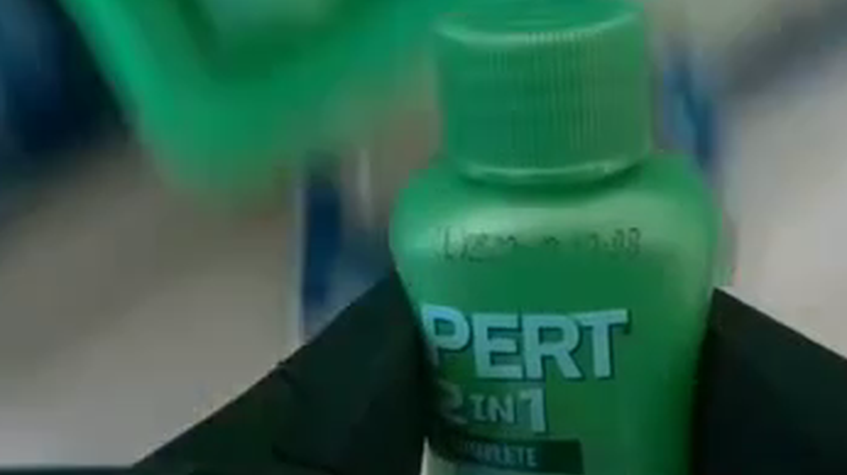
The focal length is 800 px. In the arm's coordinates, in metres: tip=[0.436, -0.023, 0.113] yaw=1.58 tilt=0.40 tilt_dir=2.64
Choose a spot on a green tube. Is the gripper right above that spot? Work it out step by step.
Green tube: at (547, 334)
Spot straight below the gripper: (547, 304)
Error right in the picture ≈ -0.008 m
Error up in the picture ≈ 0.002 m
Picture right, in the arm's axes = (cos(yaw), sin(yaw)) = (cos(1.58), sin(1.58)) = (-0.009, 1.000)
Picture up, in the arm's axes = (-sin(yaw), cos(yaw)) = (-1.000, -0.009)
Move = error right × picture right + error up × picture up = -0.008 × (-0.009, 1.000) + 0.002 × (-1.000, -0.009) = (-0.002, -0.008) m
New position = tip + move = (0.436, -0.023) + (-0.002, -0.008) = (0.434, -0.031) m
Length of the move = √((-0.002)² + (-0.008)²) = 0.008 m
Lined up (within 0.02 m)? 0.008 < 0.02, so yes
